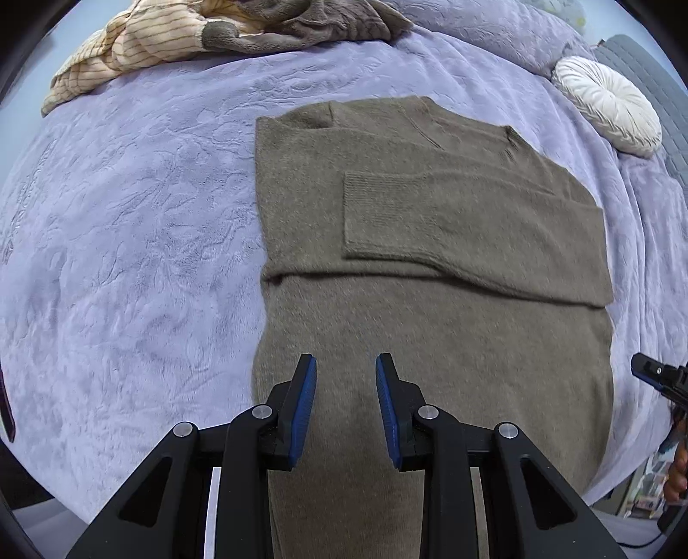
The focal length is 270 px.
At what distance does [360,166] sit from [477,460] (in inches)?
8.89

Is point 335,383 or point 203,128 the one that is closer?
point 335,383

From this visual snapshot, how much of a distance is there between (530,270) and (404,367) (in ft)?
0.53

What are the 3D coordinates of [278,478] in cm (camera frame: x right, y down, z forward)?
(-4.7, 13.0, 15.0)

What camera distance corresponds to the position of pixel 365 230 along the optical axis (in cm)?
19.9

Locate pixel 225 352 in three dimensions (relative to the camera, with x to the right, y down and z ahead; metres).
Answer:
(-0.088, 0.043, 0.177)

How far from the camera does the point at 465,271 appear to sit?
198 mm

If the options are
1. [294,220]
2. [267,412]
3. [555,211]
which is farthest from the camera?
[555,211]

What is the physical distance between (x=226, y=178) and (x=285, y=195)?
0.07 meters

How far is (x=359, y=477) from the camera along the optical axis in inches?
6.26

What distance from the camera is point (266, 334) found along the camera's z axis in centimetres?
17.3

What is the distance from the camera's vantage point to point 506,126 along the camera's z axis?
25.6 centimetres

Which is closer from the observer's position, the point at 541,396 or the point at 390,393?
the point at 390,393

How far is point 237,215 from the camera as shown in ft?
0.67

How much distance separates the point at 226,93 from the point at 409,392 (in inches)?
13.57

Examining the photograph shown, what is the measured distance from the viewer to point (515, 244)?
0.729 feet

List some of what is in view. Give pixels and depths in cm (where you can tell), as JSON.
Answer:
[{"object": "olive-brown knit sweater", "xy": [430, 323], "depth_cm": 19.6}, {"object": "lavender bedspread", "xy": [128, 257], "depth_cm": 18.1}, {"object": "ribbed cuff", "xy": [387, 214], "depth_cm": 20.8}, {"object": "round white cushion", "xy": [606, 107]}]

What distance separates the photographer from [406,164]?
0.22 m
